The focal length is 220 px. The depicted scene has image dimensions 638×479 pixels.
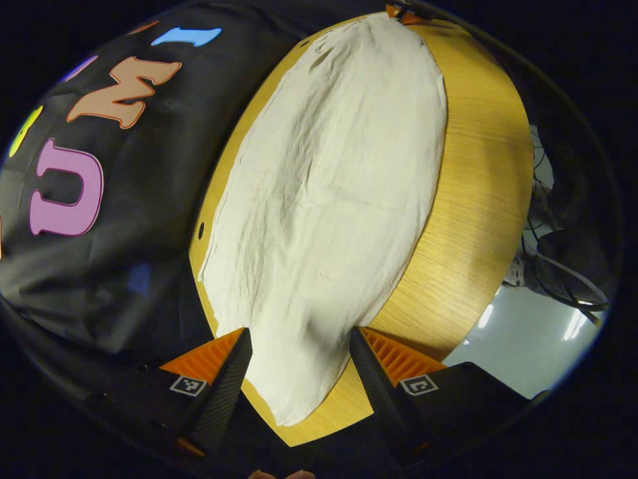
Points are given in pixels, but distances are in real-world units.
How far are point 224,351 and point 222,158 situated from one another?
0.64 meters

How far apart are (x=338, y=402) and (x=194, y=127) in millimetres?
770

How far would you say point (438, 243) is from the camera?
11.6cm

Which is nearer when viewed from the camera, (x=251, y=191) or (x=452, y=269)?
(x=452, y=269)

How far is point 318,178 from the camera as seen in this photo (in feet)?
0.64

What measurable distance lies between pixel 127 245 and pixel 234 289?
19.06 inches

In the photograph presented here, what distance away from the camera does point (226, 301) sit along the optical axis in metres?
0.30

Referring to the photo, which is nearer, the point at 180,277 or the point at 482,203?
the point at 482,203

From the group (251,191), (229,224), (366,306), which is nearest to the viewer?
(366,306)

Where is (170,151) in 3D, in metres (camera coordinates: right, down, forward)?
(-0.432, -0.304, 0.466)

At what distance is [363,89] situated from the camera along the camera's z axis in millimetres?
172

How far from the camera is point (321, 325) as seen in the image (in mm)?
161

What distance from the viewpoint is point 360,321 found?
142 mm

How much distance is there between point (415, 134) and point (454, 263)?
0.350 feet

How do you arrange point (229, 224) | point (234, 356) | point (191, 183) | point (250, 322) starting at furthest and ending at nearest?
point (191, 183)
point (229, 224)
point (250, 322)
point (234, 356)

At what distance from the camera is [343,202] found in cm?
17.1

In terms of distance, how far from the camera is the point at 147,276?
51.0cm

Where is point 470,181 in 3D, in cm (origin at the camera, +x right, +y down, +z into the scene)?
(9.5, -4.1, 10.3)

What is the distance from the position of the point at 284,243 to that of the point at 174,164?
54.9cm

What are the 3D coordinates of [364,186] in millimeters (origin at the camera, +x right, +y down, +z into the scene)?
(36, -47, 159)

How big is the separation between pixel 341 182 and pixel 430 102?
114mm

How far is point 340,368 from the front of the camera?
140 millimetres
